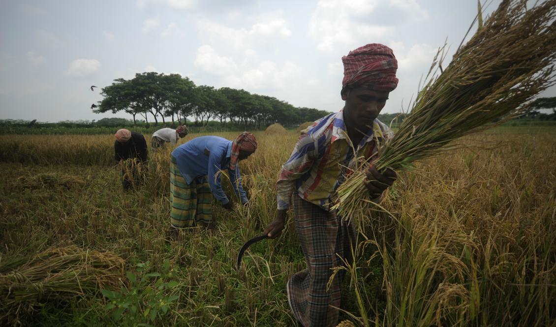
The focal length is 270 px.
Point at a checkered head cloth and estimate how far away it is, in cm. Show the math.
Position in the image: (370, 68)
Edges: (343, 67), (397, 68)
Span in the image = √((397 − 343)² + (68 − 67)²) = 54 px
True span ≈ 26.4 cm
Distance = focal length × true span / span in the image = 270 × 26.4 / 54 = 132.0 cm
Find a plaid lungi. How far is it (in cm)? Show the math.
Position in the image: (189, 199)
Edges: (173, 157), (197, 224)
Span in the image = √((197 − 173)² + (224 − 157)²) = 71 px
True span ≈ 70.3 cm
Distance = focal length × true span / span in the image = 270 × 70.3 / 71 = 267.3 cm
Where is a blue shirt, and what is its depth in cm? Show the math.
Position in the image: (208, 164)
Edges: (184, 143), (247, 199)
Span in the image = √((247 − 184)² + (199 − 143)²) = 84 px
True span ≈ 78.9 cm
Distance = focal length × true span / span in the image = 270 × 78.9 / 84 = 253.6 cm
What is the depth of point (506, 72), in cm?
111.8
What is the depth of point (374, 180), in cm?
126.4
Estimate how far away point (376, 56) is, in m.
1.346
